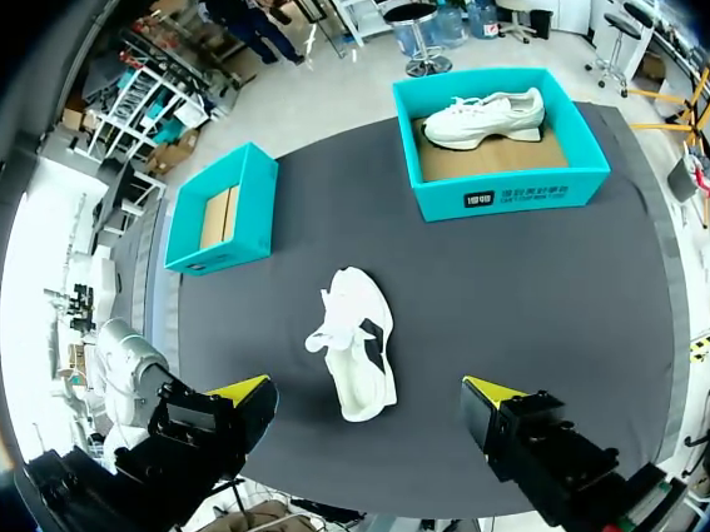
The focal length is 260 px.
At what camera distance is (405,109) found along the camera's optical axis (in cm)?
52.1

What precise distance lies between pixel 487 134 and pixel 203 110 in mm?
3498

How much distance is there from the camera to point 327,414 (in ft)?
1.671

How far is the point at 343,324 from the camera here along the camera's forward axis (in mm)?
433

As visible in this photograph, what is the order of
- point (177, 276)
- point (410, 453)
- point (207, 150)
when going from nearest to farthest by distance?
point (410, 453), point (177, 276), point (207, 150)

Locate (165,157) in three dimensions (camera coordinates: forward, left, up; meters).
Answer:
(2.723, 2.617, 1.555)

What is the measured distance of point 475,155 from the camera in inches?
19.94

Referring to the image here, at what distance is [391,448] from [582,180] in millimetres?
631

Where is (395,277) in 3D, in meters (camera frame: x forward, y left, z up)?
(0.522, -0.080, -0.022)

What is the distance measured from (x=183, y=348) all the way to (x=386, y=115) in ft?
5.904

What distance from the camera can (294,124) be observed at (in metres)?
1.997

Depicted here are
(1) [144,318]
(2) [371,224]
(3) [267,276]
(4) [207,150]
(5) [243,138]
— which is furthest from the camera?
(4) [207,150]

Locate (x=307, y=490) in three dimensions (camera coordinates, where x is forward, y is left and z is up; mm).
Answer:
(478, 130, -560)

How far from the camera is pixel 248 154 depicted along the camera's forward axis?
61.5cm

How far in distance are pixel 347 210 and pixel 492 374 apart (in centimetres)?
46.6

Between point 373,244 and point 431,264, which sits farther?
point 373,244

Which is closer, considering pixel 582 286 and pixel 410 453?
pixel 582 286

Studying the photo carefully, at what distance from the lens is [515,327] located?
0.407 metres

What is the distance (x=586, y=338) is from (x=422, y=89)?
62.4cm

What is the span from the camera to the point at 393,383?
18.30 inches

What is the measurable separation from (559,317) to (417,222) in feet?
1.130

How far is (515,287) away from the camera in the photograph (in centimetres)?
42.4
